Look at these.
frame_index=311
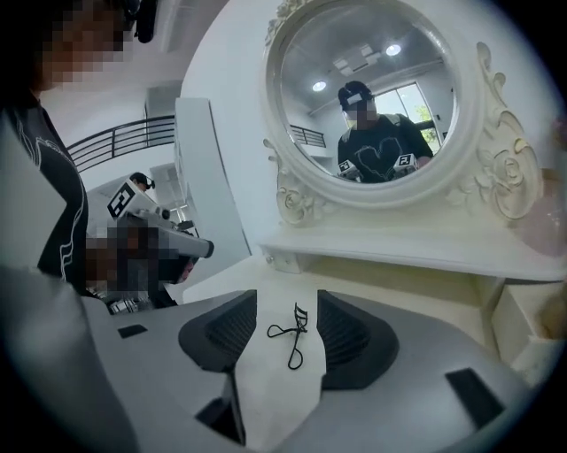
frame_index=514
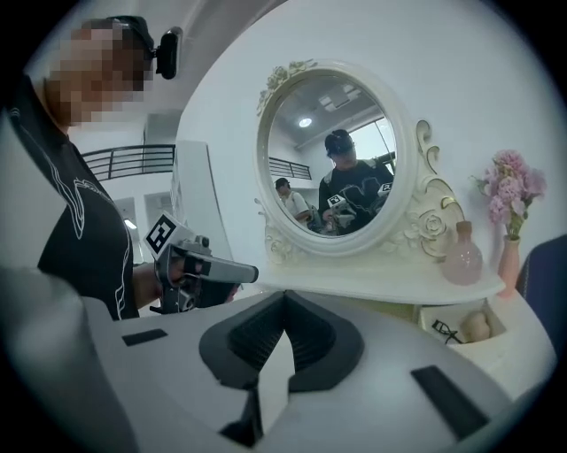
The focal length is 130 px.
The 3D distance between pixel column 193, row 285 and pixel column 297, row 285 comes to 0.28 m.
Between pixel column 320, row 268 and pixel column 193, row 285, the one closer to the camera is pixel column 193, row 285.
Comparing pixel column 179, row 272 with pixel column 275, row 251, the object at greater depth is pixel column 275, row 251.
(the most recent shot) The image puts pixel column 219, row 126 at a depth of 0.77 m.
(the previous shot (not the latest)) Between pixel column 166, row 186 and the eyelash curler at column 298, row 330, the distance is 3.46 m.
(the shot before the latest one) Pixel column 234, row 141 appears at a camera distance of 0.64 m.
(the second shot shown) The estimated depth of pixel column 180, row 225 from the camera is 0.17 m.
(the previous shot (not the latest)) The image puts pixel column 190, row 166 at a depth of 0.71 m.
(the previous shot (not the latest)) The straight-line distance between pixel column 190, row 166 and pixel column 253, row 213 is 0.52 m.
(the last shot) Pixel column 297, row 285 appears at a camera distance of 0.38 m.
